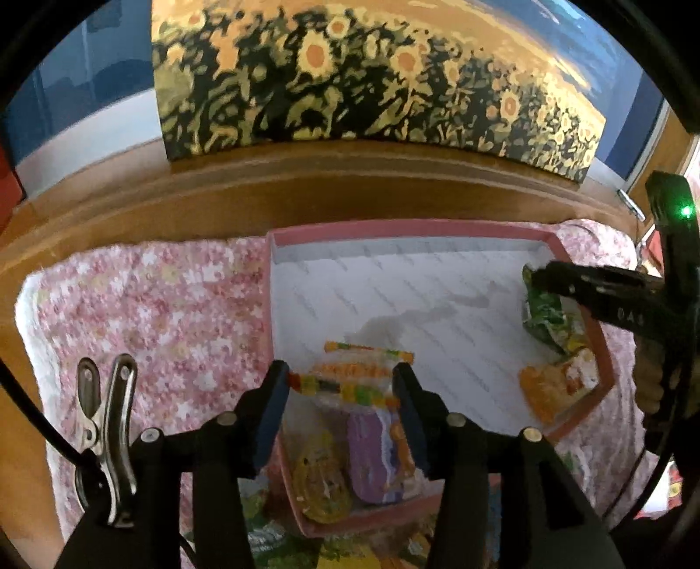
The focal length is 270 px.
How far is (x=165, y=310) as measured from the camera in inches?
6.25

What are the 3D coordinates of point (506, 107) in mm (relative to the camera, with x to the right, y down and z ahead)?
(149, -170, 157)

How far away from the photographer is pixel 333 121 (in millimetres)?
154

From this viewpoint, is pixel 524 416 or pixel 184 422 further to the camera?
pixel 524 416

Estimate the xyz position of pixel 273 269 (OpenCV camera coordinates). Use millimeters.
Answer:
(-42, -19, 169)

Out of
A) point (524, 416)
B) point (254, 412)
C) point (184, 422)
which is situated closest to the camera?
point (254, 412)

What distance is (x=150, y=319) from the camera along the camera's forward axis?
0.154 meters

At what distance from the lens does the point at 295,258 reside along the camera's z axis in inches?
7.07

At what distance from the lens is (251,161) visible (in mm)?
149

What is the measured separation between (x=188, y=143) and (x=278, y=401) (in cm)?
16.7

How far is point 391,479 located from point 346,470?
24mm

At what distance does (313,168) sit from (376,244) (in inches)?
2.82

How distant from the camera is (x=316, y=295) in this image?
0.574 ft

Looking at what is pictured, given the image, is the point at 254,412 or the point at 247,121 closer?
the point at 254,412

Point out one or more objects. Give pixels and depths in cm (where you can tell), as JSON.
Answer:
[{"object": "metal clip", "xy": [105, 420]}, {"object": "wooden bench", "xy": [350, 183], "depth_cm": 16.6}, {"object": "purple packet", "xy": [371, 455], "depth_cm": 11.9}, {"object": "pink floral cloth", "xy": [144, 307], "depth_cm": 15.4}, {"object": "large sunflower painting", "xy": [371, 74], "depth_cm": 13.1}, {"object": "orange packet", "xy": [553, 385], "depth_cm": 14.5}]

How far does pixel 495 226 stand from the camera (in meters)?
0.199

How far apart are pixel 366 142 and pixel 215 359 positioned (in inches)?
7.03

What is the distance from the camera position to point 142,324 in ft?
0.493
